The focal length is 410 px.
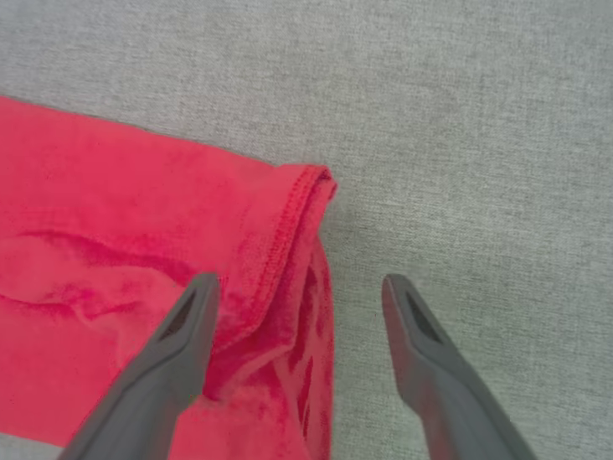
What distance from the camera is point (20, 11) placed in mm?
196

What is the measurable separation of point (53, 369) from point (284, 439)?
0.10m

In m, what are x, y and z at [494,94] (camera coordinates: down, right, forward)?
(-0.058, 0.080, 0.175)

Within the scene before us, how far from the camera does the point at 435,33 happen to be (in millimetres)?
181

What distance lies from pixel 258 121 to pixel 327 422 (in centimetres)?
12.5

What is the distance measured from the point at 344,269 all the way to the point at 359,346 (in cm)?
3.1

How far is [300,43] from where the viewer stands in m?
0.18

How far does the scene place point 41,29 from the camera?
0.19m

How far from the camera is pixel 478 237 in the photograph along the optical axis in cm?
16.8

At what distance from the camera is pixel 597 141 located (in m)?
0.17

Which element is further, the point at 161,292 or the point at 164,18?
the point at 164,18

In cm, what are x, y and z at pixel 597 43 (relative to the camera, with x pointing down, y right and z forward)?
(-8.1, 12.7, 17.8)

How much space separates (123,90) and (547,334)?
0.676 feet

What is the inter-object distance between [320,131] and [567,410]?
0.14 meters

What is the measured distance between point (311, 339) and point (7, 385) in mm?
128

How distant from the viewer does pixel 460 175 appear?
171 mm

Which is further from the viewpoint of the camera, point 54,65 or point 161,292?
point 54,65

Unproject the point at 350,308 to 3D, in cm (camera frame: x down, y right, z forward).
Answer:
(3.2, 1.8, 16.8)

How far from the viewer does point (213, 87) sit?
18.2 cm

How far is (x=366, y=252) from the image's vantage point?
0.17 metres
